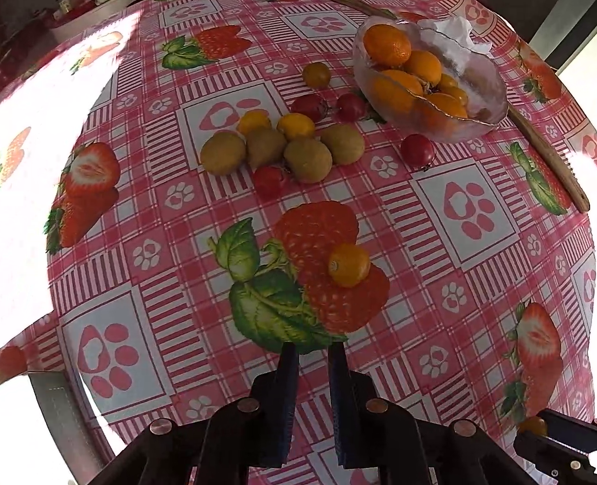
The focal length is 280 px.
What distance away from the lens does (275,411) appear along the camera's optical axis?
73 millimetres

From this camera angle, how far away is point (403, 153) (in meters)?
0.170

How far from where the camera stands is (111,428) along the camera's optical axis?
11.3 centimetres

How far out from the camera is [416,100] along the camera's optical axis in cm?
14.0

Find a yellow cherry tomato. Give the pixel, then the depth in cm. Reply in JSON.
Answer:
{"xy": [348, 264], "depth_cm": 13.7}

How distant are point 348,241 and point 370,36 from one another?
15.2 centimetres

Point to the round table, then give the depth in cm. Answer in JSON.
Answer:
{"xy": [472, 285], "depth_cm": 15.3}

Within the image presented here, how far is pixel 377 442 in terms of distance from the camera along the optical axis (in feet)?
0.202

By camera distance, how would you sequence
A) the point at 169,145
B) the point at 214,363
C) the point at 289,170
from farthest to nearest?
the point at 169,145 > the point at 289,170 > the point at 214,363

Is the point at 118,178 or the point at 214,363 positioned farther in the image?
the point at 118,178

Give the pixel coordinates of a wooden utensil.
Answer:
(545,156)

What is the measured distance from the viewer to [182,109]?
0.187m

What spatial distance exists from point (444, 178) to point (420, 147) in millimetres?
33

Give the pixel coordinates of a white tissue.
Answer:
(458, 39)

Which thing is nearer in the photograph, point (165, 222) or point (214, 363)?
point (214, 363)

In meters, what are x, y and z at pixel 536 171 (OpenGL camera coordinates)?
(0.220, 0.076, -0.193)

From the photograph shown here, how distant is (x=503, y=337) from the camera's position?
0.468 ft

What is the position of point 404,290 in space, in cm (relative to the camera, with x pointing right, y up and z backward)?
(5.9, -2.6, -15.0)

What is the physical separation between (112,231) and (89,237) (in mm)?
20

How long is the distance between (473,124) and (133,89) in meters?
0.265

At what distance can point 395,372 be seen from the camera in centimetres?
13.5
